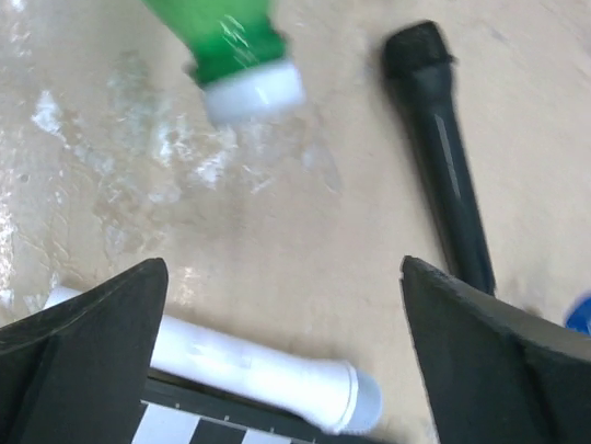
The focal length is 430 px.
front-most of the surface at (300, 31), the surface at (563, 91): the surface at (300, 31)
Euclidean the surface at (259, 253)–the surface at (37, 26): 7.7 inches
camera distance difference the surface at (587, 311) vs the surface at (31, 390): 9.8 inches
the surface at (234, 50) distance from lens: 4.5 inches
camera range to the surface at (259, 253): 12.1 inches
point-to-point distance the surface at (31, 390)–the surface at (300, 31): 11.1 inches
